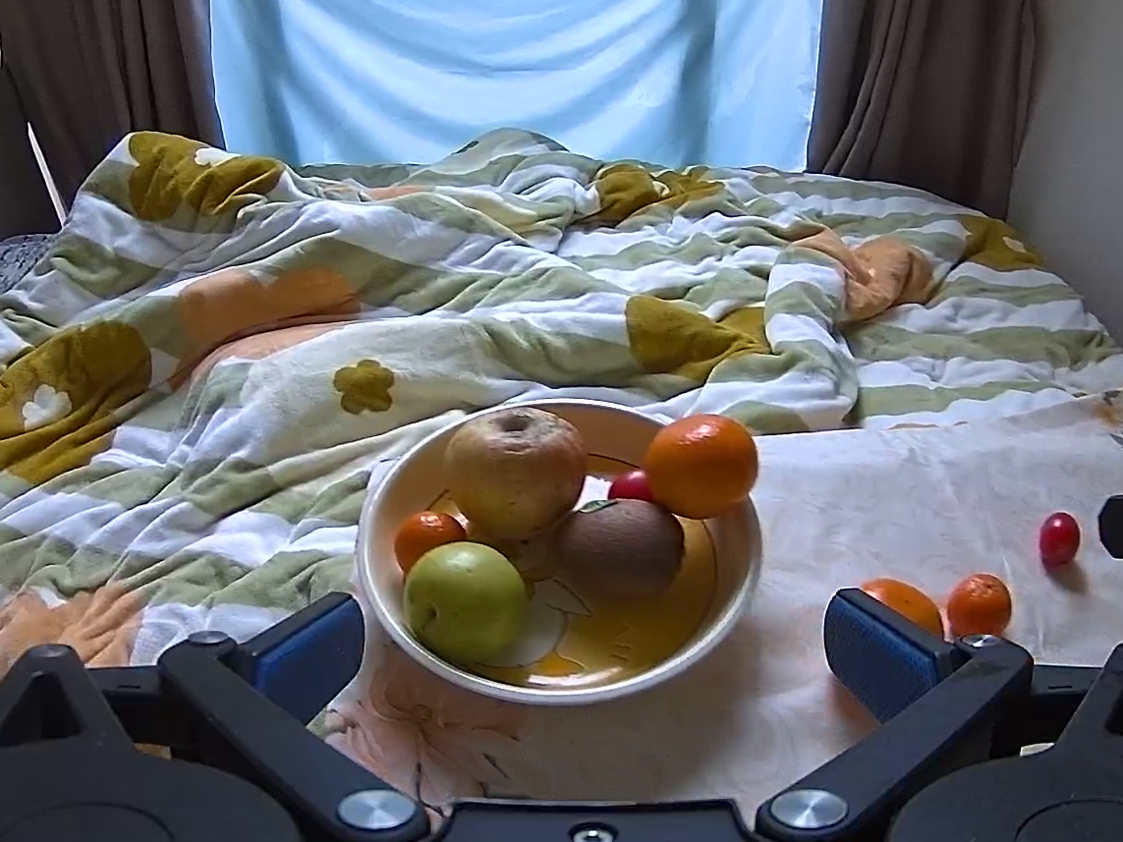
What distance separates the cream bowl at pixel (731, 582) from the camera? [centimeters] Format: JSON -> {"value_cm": 34.2}
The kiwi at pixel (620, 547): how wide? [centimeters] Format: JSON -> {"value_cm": 5.8}
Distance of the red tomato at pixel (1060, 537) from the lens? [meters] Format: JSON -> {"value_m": 0.361}
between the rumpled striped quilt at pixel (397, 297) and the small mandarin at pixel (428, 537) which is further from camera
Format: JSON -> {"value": "rumpled striped quilt"}
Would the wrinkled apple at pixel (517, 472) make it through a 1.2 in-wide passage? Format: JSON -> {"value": false}
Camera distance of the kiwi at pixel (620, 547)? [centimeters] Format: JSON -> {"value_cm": 33.0}
